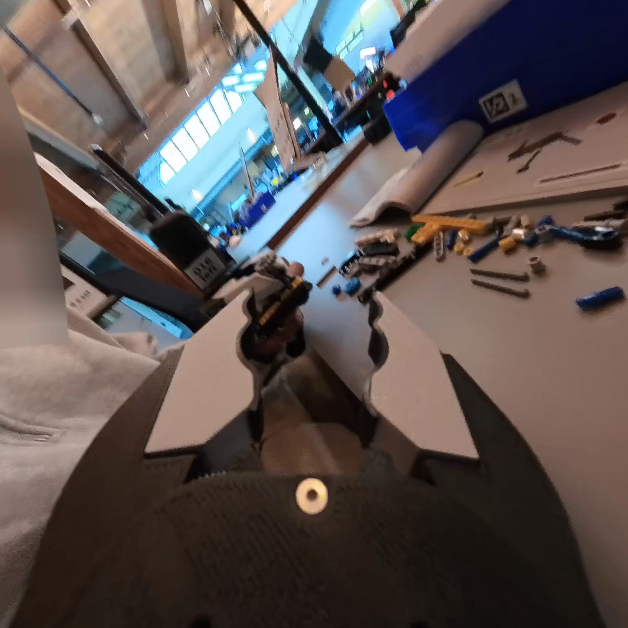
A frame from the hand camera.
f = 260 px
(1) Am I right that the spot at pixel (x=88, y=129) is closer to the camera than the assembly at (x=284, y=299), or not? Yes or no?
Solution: no
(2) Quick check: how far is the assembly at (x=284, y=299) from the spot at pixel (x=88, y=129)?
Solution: about 624.0 centimetres
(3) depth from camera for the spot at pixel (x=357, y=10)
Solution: about 468.0 centimetres
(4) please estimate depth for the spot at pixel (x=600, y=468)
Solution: about 9.3 centimetres
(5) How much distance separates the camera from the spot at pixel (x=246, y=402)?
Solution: about 7.2 centimetres
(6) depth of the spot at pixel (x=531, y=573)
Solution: about 4.1 centimetres
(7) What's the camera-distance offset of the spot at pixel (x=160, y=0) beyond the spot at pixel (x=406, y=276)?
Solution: about 333.9 centimetres
